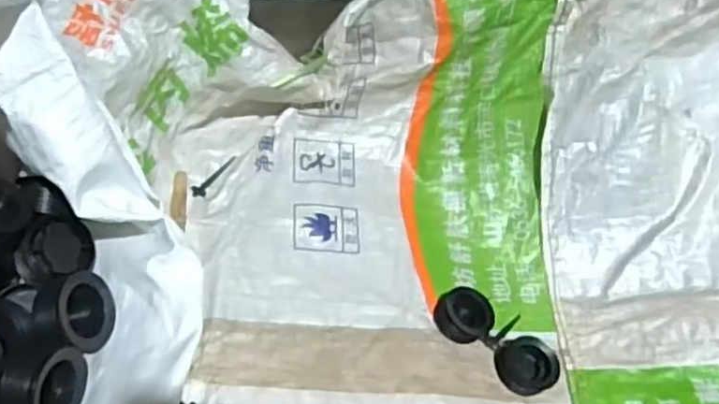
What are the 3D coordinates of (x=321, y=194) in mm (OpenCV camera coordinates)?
(-52, -9, 875)

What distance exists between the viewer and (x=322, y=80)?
857 millimetres

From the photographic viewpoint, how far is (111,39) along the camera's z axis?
0.74 m

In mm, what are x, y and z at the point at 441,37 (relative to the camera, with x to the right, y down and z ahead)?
(98, -207, 873)

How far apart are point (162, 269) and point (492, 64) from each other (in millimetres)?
558

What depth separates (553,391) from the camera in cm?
81.2

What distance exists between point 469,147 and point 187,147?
366mm

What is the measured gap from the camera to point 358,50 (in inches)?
34.99

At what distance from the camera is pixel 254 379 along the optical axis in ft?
2.37

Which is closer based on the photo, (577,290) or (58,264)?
(58,264)

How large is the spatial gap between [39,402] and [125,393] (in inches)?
2.38

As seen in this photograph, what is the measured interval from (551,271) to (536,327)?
72mm

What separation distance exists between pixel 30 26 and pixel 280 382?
44.0 cm

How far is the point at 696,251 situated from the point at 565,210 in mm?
144

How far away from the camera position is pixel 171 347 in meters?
0.48

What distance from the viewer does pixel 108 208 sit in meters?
0.51

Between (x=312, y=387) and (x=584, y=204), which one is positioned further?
(x=584, y=204)

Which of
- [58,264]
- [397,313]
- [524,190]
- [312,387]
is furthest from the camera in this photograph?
[524,190]

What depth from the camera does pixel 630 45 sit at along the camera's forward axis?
86.1 centimetres

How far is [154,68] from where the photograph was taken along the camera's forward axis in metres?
0.79

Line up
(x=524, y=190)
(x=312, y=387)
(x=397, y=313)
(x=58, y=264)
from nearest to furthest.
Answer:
(x=58, y=264), (x=312, y=387), (x=397, y=313), (x=524, y=190)

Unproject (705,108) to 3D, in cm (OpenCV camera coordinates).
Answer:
(40.6, -11.3, 89.0)
